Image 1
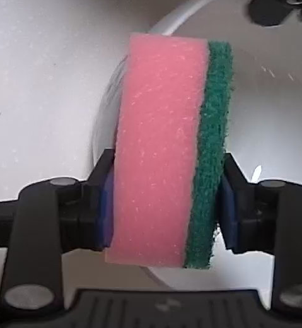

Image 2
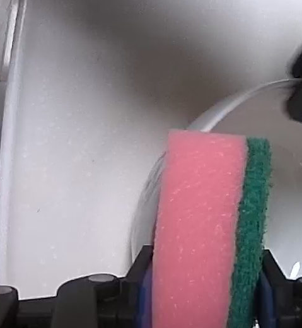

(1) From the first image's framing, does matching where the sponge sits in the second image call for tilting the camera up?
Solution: Yes.
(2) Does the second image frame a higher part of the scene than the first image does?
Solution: Yes.
